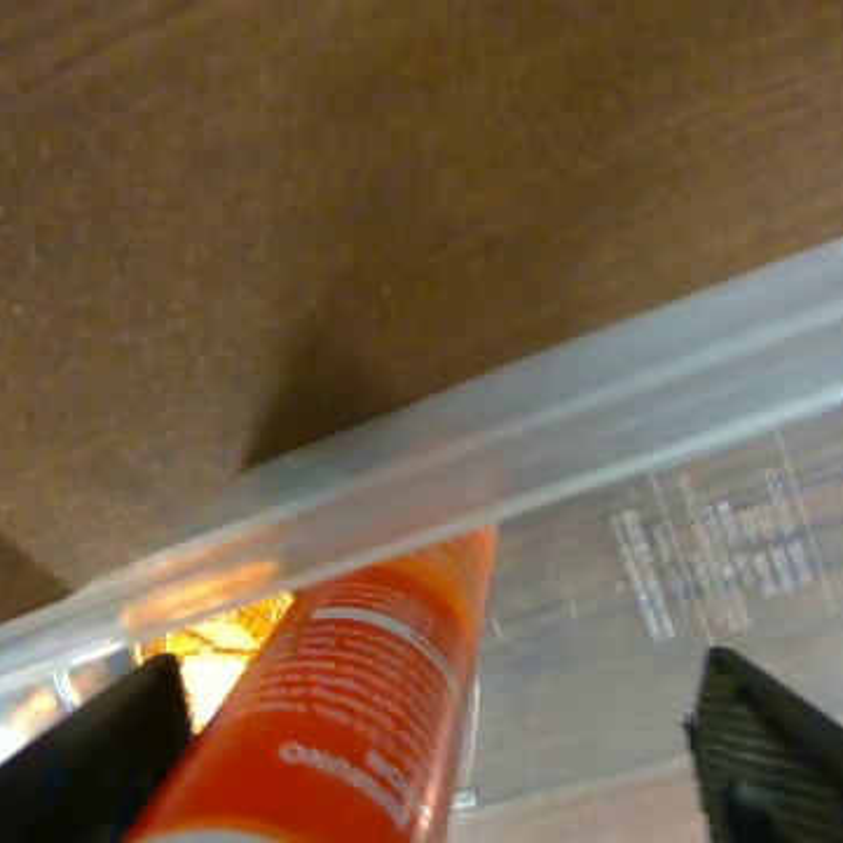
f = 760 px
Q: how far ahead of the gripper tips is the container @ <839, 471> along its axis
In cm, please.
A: 7.8
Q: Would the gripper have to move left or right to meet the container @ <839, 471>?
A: right
